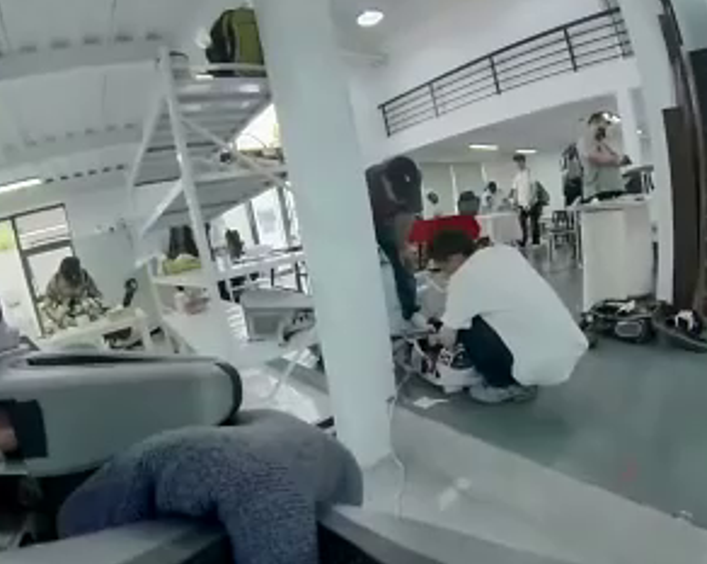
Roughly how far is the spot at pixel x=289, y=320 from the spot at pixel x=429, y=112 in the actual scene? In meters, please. I get 7.119 m.
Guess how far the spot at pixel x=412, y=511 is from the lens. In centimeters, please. Depth: 130.7 cm.
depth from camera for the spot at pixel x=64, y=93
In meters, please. Maybe 2.612 m.
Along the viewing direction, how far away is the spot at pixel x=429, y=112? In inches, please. Estimated at 298.3 in.
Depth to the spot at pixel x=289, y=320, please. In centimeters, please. Maybe 188.4 cm.
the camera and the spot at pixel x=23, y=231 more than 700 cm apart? nope
